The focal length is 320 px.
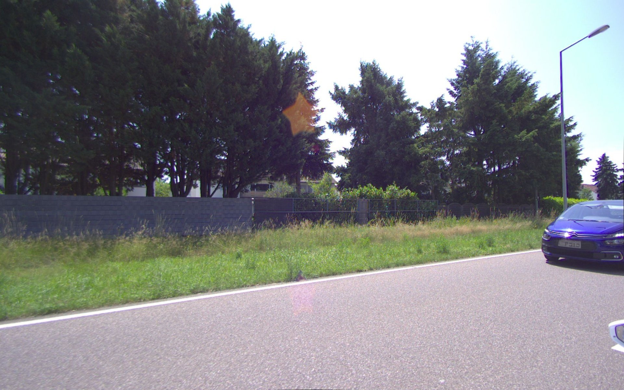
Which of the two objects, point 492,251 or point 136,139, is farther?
point 136,139

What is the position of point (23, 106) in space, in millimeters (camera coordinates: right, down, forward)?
(-9052, -2730, 9964)

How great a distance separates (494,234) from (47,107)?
16.5m

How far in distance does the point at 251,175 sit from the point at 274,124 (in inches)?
105

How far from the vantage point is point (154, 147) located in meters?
12.7

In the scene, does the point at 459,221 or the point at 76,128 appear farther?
the point at 459,221

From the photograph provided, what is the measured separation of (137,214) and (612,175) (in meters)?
87.7

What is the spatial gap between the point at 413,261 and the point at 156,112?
10.4 metres

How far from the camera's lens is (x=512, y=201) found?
3081 cm

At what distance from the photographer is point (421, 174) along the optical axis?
87.5 ft

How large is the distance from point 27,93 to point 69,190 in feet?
19.5

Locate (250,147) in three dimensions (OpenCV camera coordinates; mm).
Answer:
(-2871, -2138, 14257)

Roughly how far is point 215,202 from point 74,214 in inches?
229

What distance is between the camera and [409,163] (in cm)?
2915

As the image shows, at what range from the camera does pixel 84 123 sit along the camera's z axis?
14897 millimetres

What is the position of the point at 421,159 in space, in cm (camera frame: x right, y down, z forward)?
(905, -311, 2714)

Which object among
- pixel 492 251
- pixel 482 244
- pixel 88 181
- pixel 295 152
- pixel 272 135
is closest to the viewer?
pixel 492 251

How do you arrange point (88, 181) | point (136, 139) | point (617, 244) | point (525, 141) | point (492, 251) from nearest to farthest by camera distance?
point (617, 244)
point (492, 251)
point (136, 139)
point (88, 181)
point (525, 141)

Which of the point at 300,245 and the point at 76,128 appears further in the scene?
the point at 76,128

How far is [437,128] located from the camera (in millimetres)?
26316

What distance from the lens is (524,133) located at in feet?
75.5

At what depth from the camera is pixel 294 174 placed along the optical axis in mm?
23738

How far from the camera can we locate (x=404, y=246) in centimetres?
993
